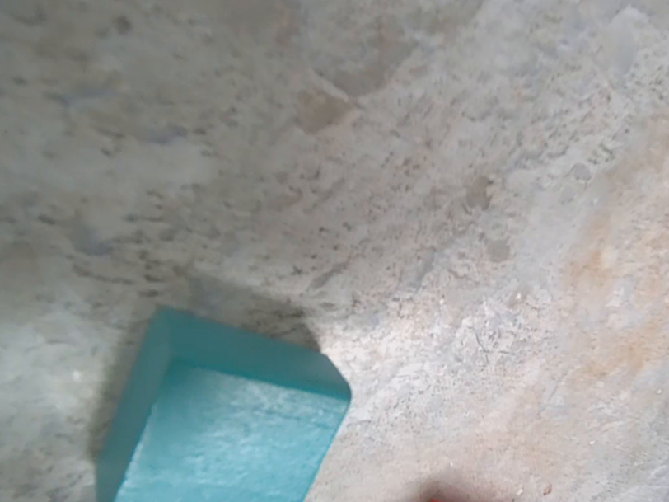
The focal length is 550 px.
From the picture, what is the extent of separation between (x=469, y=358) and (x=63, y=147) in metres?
0.081

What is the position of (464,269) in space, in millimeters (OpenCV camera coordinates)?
(26, 4, 109)

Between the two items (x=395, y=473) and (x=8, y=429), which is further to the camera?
(x=395, y=473)

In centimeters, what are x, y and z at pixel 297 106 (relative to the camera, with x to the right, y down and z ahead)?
(-0.5, -1.9, 8.8)

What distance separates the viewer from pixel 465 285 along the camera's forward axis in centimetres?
11.0

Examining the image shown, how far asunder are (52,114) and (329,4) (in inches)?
1.49

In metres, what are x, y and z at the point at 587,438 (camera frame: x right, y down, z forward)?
(0.074, 0.052, 0.147)

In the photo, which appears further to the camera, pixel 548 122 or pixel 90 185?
pixel 548 122

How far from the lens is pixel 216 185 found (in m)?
0.087

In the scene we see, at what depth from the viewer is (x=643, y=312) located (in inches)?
5.37

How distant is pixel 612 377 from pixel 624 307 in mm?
21

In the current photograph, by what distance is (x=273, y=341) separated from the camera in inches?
3.58

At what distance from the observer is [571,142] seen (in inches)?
4.25

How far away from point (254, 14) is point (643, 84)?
3.09 inches

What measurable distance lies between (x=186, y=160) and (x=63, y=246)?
0.019 m

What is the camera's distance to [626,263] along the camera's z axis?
0.414 feet

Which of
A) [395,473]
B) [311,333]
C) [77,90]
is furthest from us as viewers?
[395,473]

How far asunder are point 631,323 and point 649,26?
0.068 meters

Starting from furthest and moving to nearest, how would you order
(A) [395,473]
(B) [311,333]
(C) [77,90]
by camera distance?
1. (A) [395,473]
2. (B) [311,333]
3. (C) [77,90]

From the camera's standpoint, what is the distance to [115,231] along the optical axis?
3.33 inches

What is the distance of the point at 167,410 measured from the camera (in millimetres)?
80

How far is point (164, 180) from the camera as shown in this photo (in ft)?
0.278
